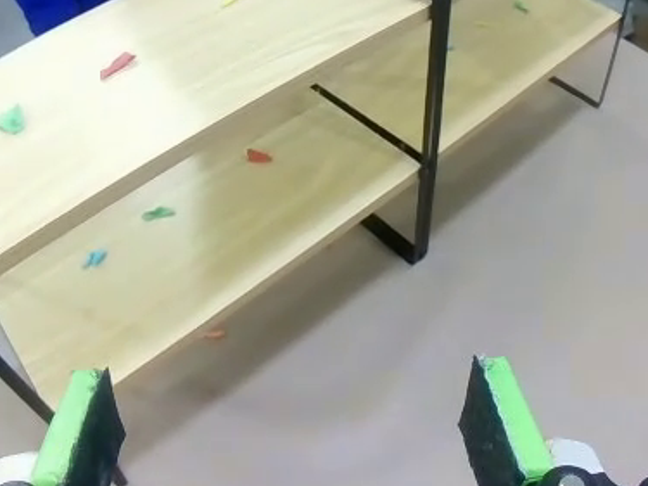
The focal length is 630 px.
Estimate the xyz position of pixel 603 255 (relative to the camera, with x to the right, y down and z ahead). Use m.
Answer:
(0.339, 0.017, 0.709)

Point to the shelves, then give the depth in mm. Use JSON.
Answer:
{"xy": [261, 16], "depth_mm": 447}

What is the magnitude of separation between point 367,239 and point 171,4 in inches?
14.74

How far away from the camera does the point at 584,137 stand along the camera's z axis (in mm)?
827

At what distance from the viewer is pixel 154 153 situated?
1.193 feet

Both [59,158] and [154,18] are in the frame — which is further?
[154,18]

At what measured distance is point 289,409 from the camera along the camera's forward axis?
24.36 inches

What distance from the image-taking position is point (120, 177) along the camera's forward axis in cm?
35.4

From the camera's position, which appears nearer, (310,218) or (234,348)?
(310,218)

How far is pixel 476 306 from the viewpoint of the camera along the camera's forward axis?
2.227 feet

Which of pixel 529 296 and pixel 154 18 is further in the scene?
pixel 529 296

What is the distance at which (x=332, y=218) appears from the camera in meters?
0.557

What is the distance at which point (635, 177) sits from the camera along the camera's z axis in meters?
0.779

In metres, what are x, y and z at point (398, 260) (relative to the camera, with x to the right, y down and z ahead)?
(0.086, 0.020, 0.722)

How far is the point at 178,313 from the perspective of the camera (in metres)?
0.506

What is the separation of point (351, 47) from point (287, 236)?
7.46 inches

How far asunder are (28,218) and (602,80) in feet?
2.856

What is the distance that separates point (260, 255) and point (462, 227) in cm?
30.4
